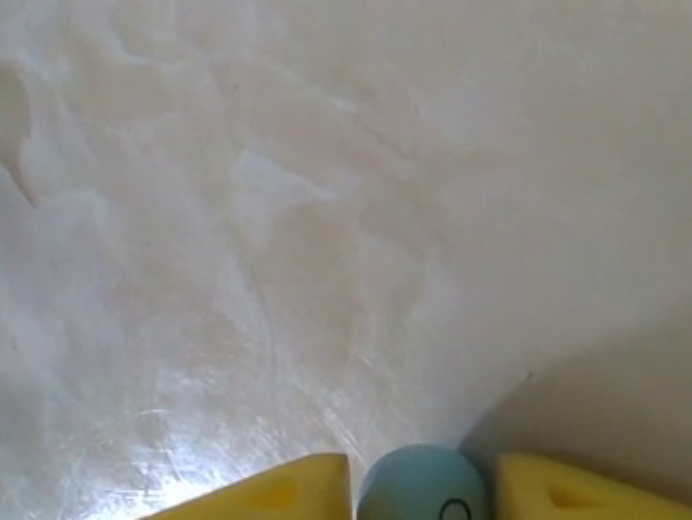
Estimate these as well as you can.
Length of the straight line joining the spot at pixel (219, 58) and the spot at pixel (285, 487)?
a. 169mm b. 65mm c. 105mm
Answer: b
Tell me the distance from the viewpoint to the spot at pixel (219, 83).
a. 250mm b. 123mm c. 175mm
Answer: b
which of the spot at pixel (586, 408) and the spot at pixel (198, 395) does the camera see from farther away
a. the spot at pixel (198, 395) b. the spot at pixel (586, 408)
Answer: a
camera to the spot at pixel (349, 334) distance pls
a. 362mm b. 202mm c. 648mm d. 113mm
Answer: d
